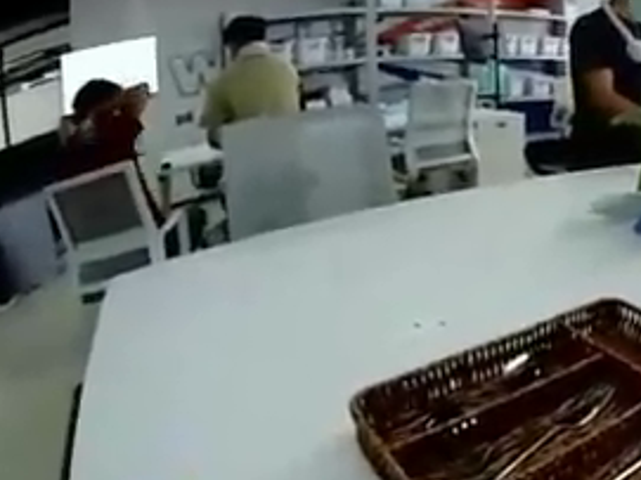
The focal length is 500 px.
Comparing pixel [370, 10] and pixel [320, 197], the smaller distance from the camera belongs to pixel [320, 197].
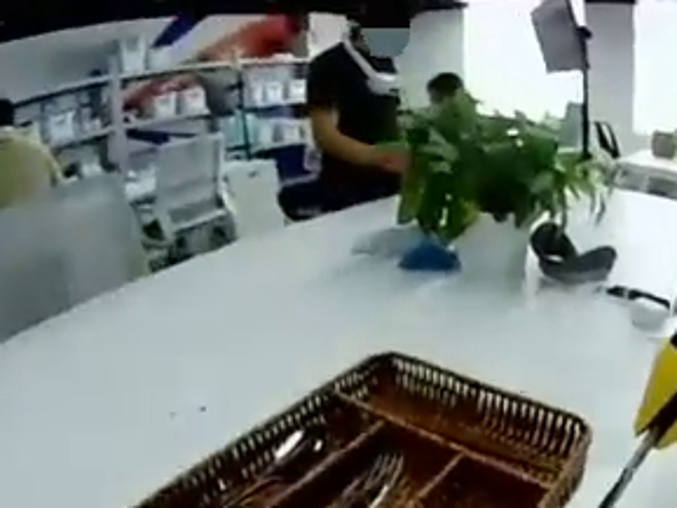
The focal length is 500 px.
Comparing the potted plant at [493, 176] and pixel [624, 242], the smaller distance from the camera belongs to the potted plant at [493, 176].
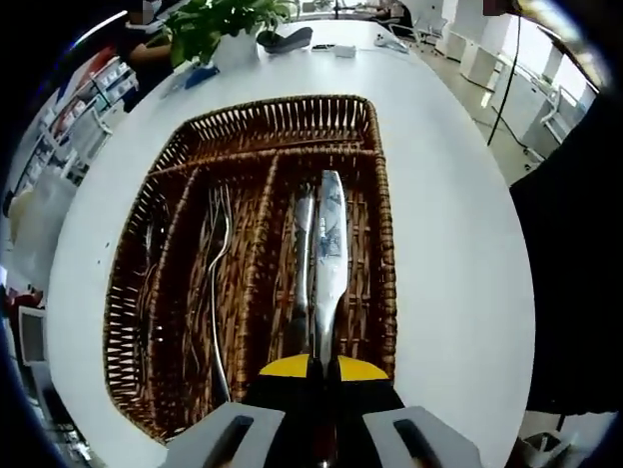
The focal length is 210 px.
Comparing the brown wicker basket at [386, 256] and pixel [461, 119], the smaller distance from the camera belongs to the brown wicker basket at [386, 256].
